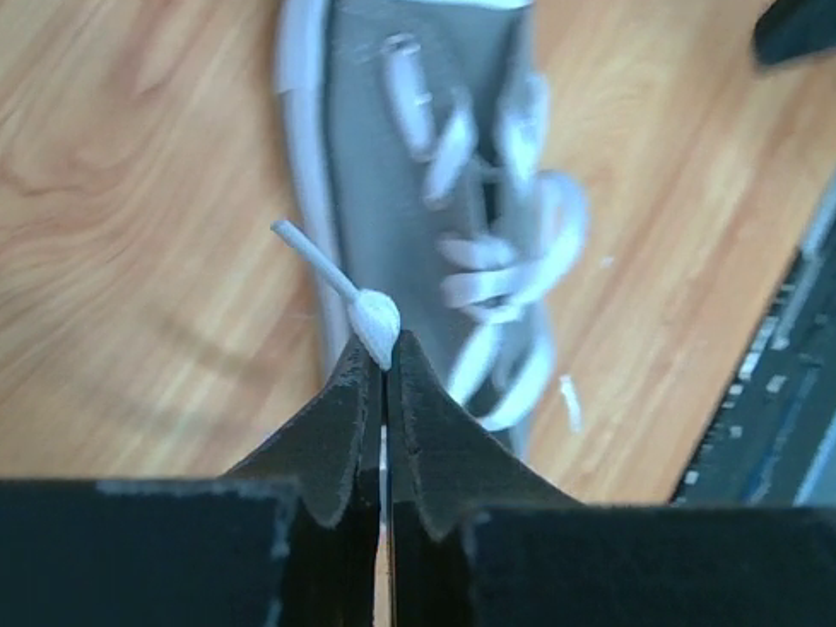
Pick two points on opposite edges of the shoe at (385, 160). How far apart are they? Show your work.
Actual span ≈ 8.5 cm
Edges: (295, 180), (546, 127)
Span in the image = √((546 - 295)² + (180 - 127)²) = 257 px
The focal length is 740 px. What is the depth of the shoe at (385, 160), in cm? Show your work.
Depth = focal length · actual span / span in the image = 740 · 8.5 / 257 = 24.5 cm
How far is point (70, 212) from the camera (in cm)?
22.9
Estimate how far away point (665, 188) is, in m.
0.373
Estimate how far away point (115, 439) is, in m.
0.249
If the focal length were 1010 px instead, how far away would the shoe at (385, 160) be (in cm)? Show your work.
Depth = focal length · actual span / span in the image = 1010 · 8.5 / 257 = 33.4 cm
